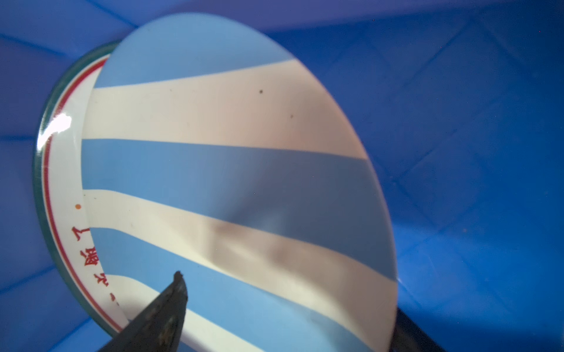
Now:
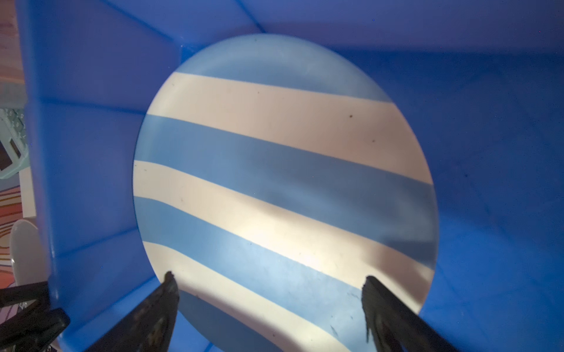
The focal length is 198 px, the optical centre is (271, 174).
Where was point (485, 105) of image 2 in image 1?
[363, 71]
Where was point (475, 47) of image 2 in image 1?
[340, 18]
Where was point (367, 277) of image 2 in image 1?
moved
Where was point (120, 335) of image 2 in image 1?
on the gripper
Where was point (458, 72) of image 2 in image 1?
[334, 43]
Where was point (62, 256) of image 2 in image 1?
out of view
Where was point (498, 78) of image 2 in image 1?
[367, 44]
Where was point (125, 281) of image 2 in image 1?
[55, 327]
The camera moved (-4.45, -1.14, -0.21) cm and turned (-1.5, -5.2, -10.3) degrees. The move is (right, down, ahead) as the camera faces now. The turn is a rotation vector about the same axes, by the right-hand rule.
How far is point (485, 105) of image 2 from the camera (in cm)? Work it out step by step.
In image 1: (363, 71)
Lens distortion: small
With the camera's turn undone = (363, 71) rotated by (1.5, 5.2, 10.3) degrees = (406, 80)
Parallax in x = 406 - 485 = -79 px
Pixels from centre = 406 - 271 = 135 px
Depth = (focal length * move right - pixels from centre * move ahead) / parallax = (198 * (-4.45) - 135 * (-0.21)) / (-79) = (-881.1 - (-28.35)) / (-79) = -852.75 / (-79) = 10.8 cm
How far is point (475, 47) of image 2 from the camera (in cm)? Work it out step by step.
In image 1: (340, 18)
Lens distortion: small, but non-square pixels can throw off triangulation
Depth by eye: about 10.1 cm
